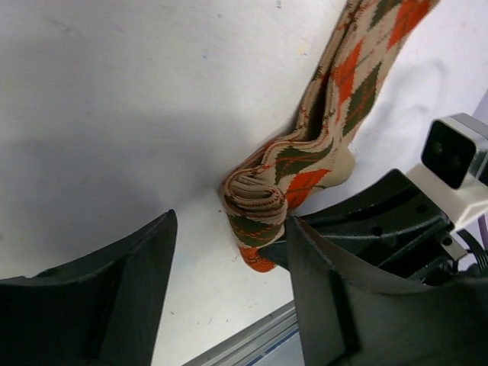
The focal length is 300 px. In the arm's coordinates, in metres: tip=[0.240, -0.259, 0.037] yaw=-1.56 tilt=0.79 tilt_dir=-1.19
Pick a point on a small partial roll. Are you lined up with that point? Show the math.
Small partial roll: at (259, 200)
Spot straight below the gripper: (197, 194)
Error right in the image ≈ 0.025 m
Error up in the image ≈ -0.003 m
Image right, in the arm's axes = (cos(yaw), sin(yaw)) = (cos(-1.56), sin(-1.56)) = (0.011, -1.000)
Image up, in the arm's axes = (-sin(yaw), cos(yaw)) = (1.000, 0.011)
Move = error right × image right + error up × image up = 0.025 × (0.011, -1.000) + (-0.003) × (1.000, 0.011) = (-0.003, -0.025) m
New position = tip + move = (0.240, -0.259) + (-0.003, -0.025) = (0.237, -0.284) m
Distance to move = √((-0.003)² + (-0.025)²) = 0.025 m
Lined up (within 0.02 m)? 0.025 ≥ 0.02, so no
